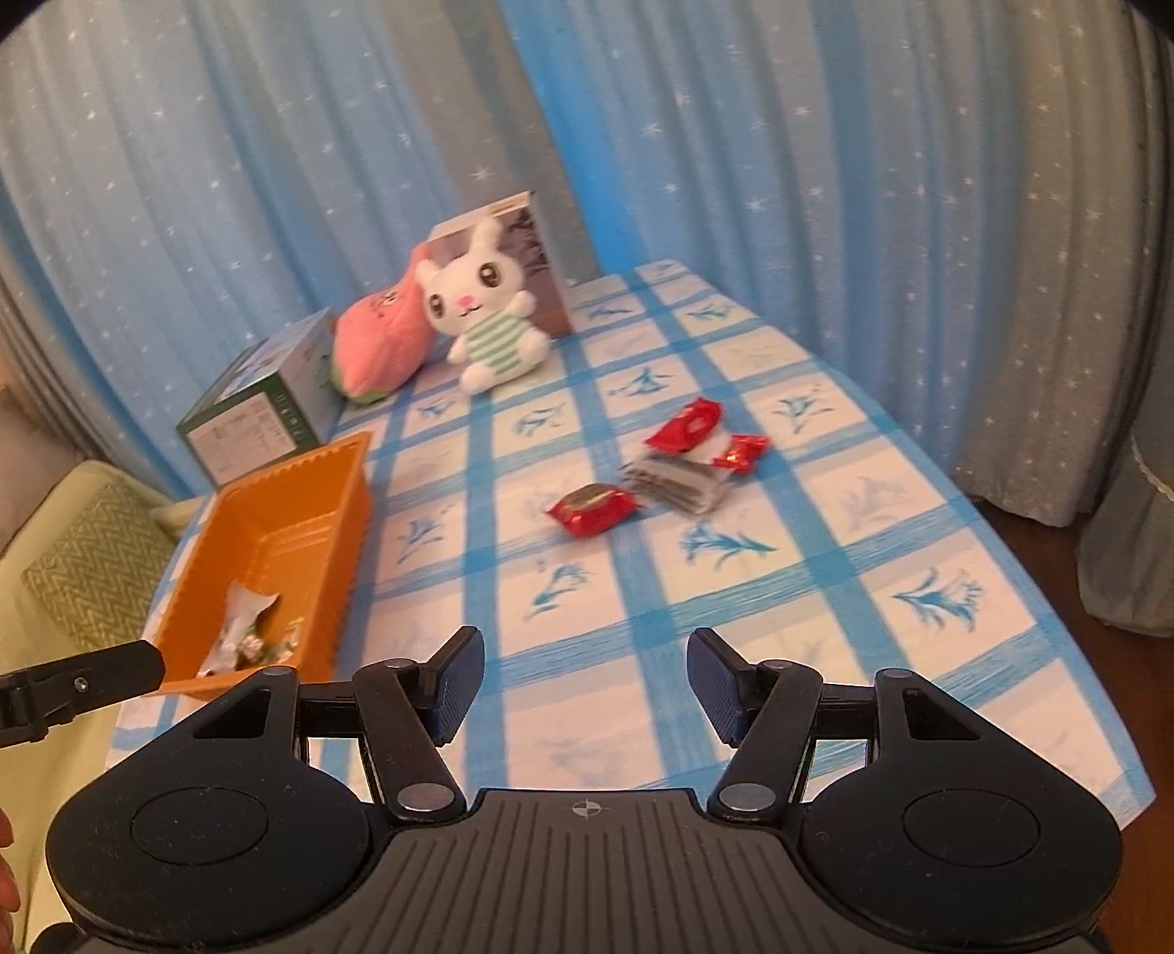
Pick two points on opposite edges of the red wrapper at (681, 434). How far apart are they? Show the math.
True size ≈ 6.9 cm
Edges: (657, 454), (720, 403)
Size in the image = √((720 − 657)² + (454 − 403)²) = 81 px
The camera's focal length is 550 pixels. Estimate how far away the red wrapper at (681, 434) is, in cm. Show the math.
Depth = focal length × true size / size in the image = 550 × 6.9 / 81 = 46.9 cm
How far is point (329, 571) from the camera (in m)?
0.383
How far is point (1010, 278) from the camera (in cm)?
74.9
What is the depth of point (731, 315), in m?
0.600
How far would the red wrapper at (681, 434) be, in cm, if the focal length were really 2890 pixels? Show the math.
Depth = focal length × true size / size in the image = 2890 × 6.9 / 81 = 246.2 cm
